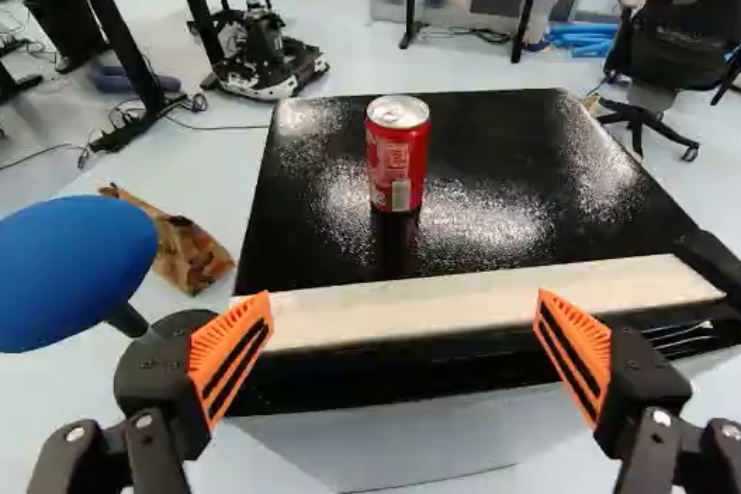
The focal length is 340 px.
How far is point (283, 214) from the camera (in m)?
0.35
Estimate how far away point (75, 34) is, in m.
2.30
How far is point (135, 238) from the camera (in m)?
0.58
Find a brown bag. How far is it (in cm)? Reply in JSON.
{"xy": [191, 258], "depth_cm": 105.4}
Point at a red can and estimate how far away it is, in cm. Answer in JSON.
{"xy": [397, 120], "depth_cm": 28.3}
